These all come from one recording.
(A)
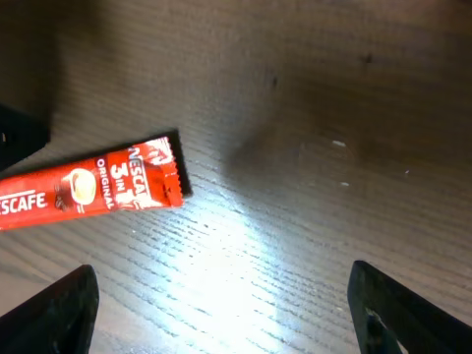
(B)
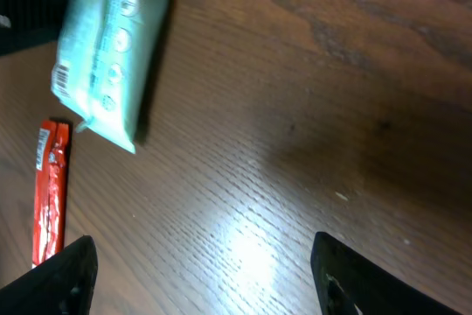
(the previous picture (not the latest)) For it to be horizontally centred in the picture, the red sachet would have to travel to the right.
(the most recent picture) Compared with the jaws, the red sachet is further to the left in the image.
